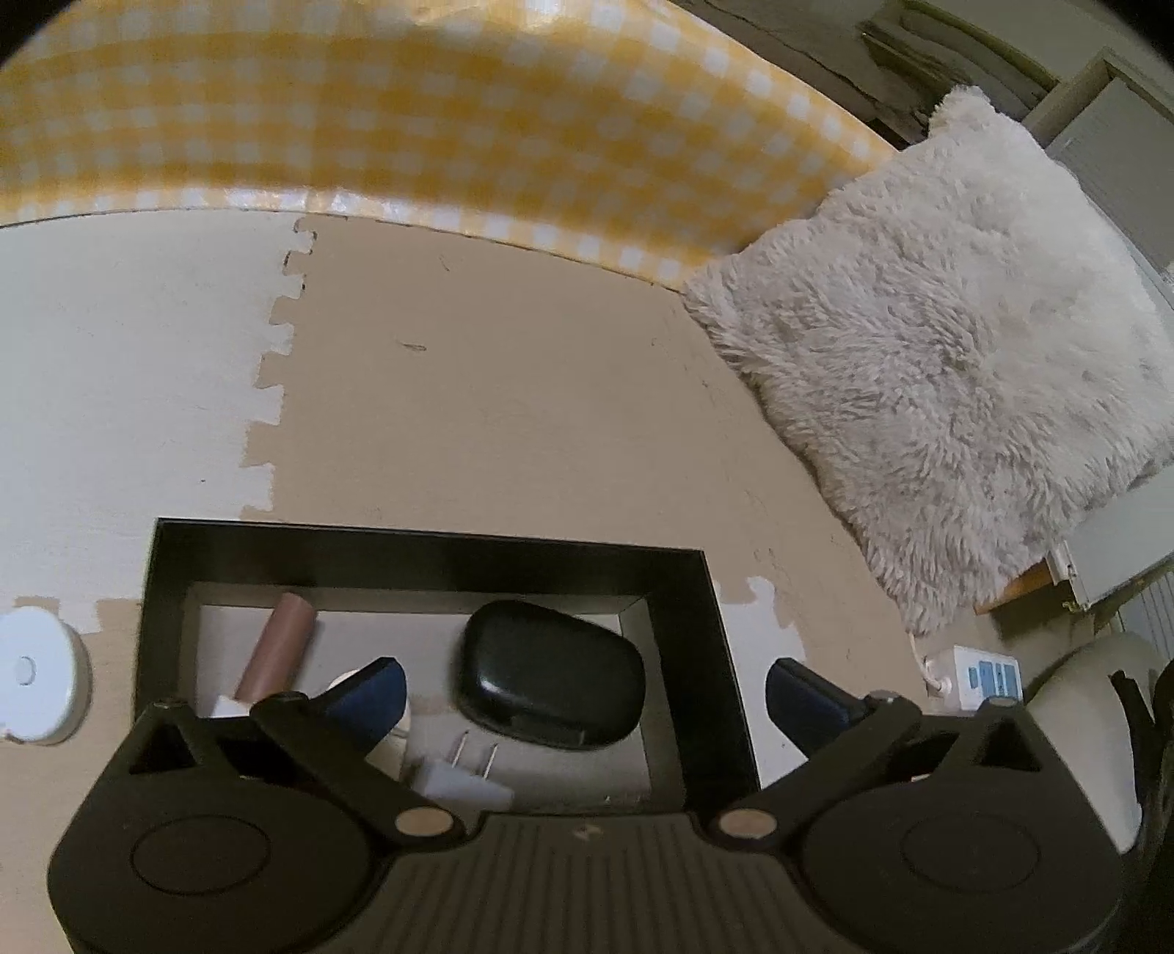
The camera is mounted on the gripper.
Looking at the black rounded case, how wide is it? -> 5.3 cm
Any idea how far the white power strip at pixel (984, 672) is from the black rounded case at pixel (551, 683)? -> 41.3 cm
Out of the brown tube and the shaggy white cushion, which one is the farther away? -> the shaggy white cushion
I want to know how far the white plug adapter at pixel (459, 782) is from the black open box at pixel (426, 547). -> 8.3 cm
